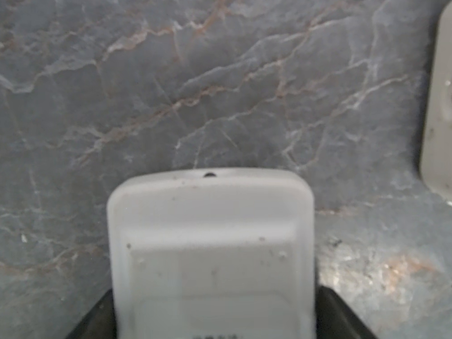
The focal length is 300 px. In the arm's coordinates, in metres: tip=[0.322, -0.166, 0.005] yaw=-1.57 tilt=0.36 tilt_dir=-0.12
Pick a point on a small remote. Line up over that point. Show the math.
Small remote: at (210, 228)
Where the gripper would land: (219, 304)
Error right in the image ≈ -0.003 m
Error up in the image ≈ 0.031 m
Image right, in the arm's axes = (cos(yaw), sin(yaw)) = (cos(-1.57), sin(-1.57)) = (0.001, -1.000)
Image up, in the arm's axes = (-sin(yaw), cos(yaw)) = (1.000, 0.001)
Move = error right × image right + error up × image up = -0.003 × (0.001, -1.000) + 0.031 × (1.000, 0.001) = (0.031, 0.003) m
Target = tip + move = (0.322, -0.166) + (0.031, 0.003) = (0.353, -0.163) m
Length of the move = √(0.031² + 0.003²) = 0.031 m
Lined up to begin with (within 0.02 m)? 0.031 ≥ 0.02, so no
